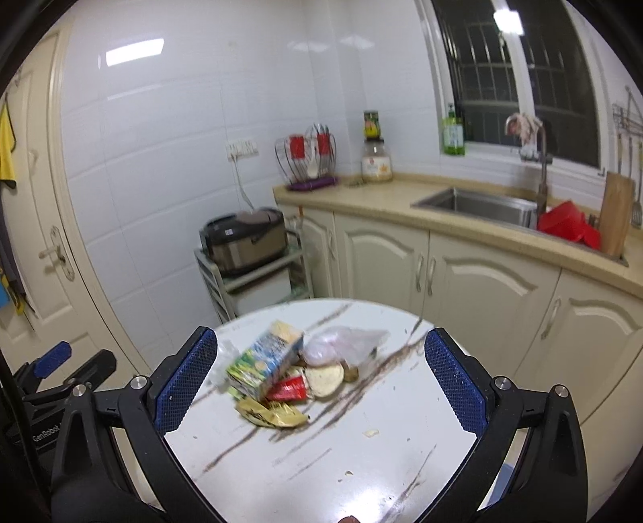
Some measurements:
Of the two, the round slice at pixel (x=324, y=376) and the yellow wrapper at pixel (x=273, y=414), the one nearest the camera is the yellow wrapper.
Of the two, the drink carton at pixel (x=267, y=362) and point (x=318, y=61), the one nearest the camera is the drink carton at pixel (x=267, y=362).
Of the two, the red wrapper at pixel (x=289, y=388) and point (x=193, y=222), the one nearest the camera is the red wrapper at pixel (x=289, y=388).
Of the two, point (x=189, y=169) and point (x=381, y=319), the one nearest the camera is point (x=381, y=319).
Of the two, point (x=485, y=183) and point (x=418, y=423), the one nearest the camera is point (x=418, y=423).
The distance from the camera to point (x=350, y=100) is 46 inches.
